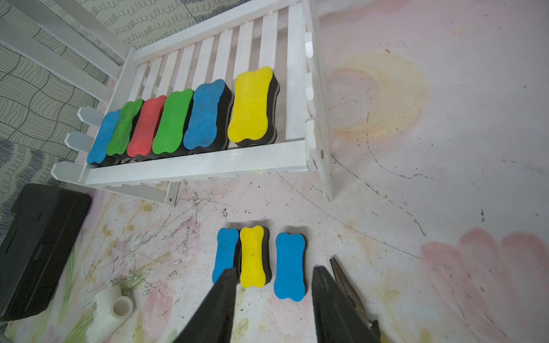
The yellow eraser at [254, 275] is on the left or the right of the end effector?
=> For the yellow eraser at [254, 275], it's left.
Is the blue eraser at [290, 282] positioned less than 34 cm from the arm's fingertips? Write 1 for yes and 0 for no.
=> 1
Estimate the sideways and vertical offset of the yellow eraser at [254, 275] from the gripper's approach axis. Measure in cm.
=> Go 2.4 cm to the left and 13.8 cm down.
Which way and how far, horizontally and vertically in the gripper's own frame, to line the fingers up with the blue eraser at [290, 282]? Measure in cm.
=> The alignment correction needed for the blue eraser at [290, 282] in the gripper's frame is 2.1 cm to the right and 13.1 cm down.
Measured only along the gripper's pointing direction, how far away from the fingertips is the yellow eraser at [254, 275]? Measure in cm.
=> About 10.1 cm.
